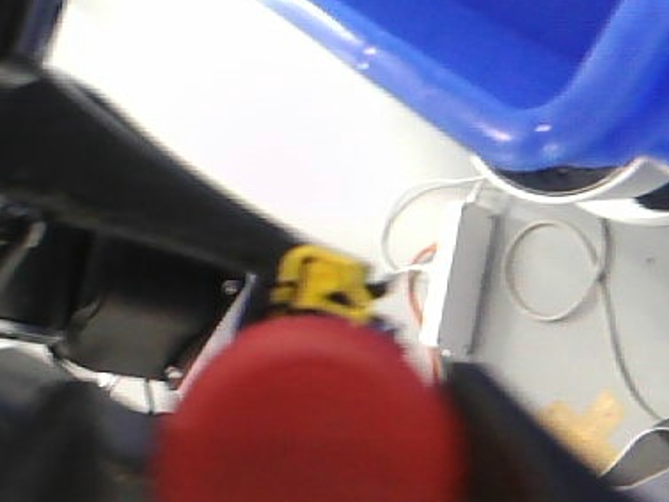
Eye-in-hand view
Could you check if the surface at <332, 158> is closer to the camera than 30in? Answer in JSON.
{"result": false}

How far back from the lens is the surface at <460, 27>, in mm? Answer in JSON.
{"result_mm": 432}

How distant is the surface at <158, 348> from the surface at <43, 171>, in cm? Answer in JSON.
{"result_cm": 40.5}

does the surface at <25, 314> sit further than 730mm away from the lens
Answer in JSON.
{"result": false}

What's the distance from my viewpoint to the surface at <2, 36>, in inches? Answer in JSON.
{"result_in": 6.2}

